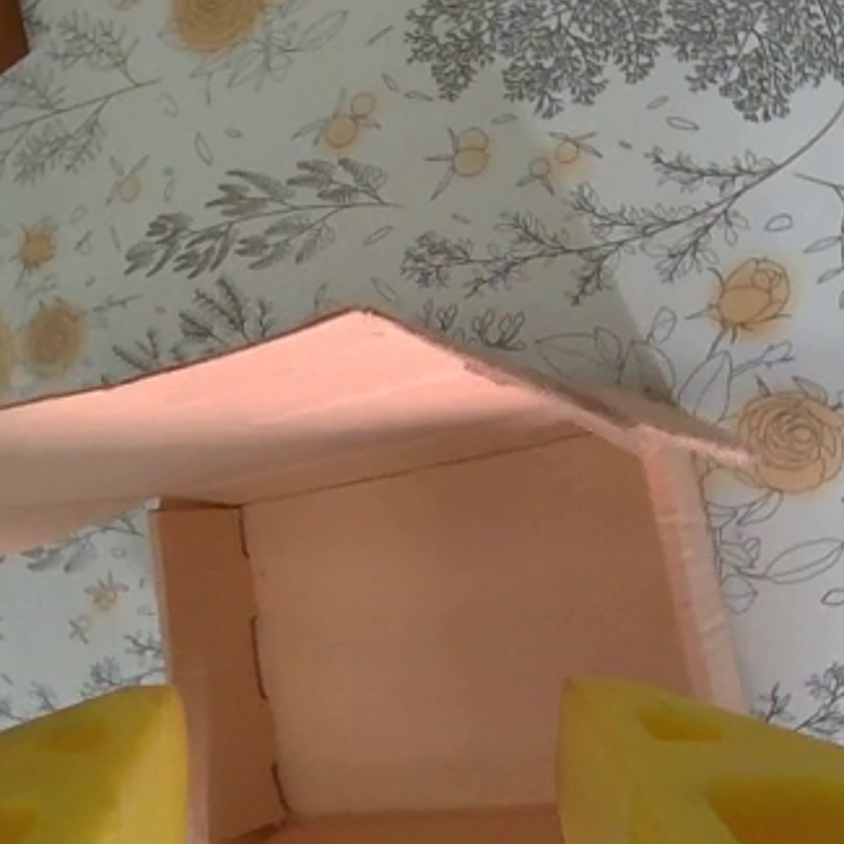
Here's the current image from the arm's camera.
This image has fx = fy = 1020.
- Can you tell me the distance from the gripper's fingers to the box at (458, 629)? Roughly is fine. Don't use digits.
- twenty-one centimetres
